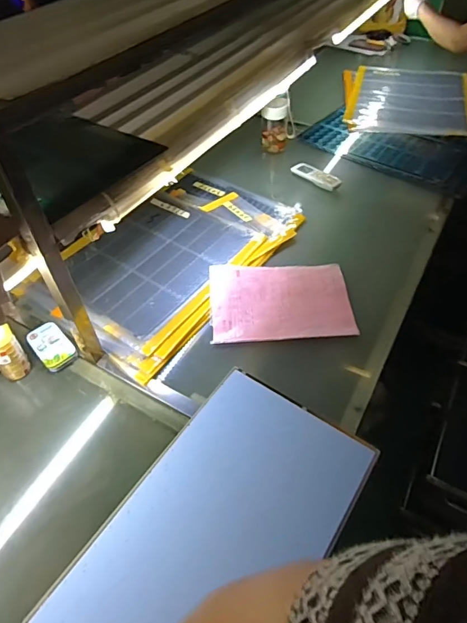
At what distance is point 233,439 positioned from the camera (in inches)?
29.04

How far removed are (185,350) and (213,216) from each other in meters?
0.425

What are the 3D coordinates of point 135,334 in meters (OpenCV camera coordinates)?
(-0.199, 0.046, 0.892)

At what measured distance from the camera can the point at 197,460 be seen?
72.5cm

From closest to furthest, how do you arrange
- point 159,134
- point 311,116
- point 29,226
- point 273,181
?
point 29,226, point 159,134, point 273,181, point 311,116

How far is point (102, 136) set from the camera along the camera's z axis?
0.906 meters

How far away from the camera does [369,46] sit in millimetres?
1913

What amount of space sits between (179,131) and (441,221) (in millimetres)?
721

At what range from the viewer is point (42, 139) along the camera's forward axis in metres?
0.864

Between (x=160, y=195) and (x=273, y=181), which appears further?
(x=273, y=181)

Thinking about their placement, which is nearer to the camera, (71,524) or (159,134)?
(71,524)

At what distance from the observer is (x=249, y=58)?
1.097 m

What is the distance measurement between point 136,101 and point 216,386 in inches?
25.74

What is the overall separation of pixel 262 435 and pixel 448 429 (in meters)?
0.706

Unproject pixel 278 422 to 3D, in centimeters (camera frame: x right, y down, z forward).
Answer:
(7.8, 19.0, 75.5)

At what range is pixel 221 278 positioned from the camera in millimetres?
990

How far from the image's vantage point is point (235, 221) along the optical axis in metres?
1.114

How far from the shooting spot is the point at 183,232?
110.7cm

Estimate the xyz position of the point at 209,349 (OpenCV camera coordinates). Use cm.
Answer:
(-4.9, 7.5, 88.2)

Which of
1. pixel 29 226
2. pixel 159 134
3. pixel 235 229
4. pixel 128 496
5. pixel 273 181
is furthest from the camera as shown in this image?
pixel 273 181

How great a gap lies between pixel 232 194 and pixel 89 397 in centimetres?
67.7

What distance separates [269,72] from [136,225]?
1.695ft
